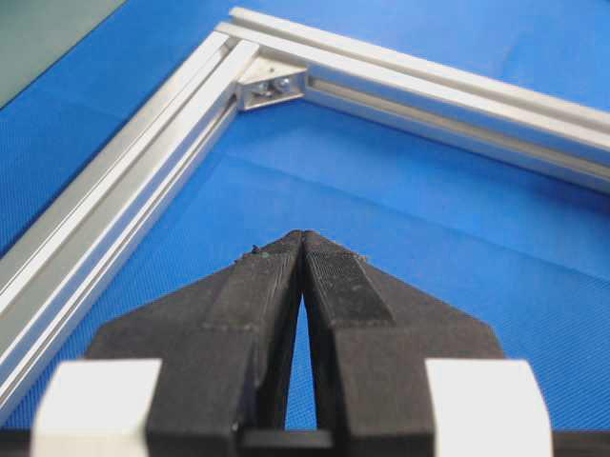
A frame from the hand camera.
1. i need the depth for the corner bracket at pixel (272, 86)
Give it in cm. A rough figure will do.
34 centimetres.
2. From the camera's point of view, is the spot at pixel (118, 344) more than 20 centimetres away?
No.
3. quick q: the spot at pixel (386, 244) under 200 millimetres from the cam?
No.
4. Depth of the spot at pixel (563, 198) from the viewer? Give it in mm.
311 millimetres.
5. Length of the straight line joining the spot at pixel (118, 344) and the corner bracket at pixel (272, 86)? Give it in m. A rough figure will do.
0.28 metres.
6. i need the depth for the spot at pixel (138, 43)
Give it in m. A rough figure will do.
0.38 metres.
